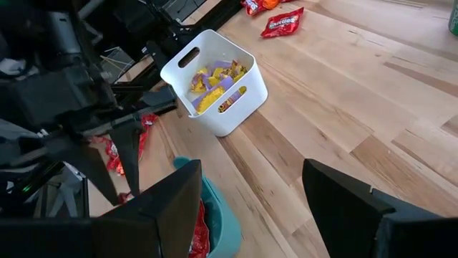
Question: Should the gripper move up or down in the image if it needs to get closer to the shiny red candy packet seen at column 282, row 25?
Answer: up

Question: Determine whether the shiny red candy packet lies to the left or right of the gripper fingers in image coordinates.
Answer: right

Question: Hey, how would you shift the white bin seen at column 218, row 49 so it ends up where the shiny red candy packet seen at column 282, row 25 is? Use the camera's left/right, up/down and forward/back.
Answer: right 13.2 cm, up 5.3 cm, forward 0.5 cm

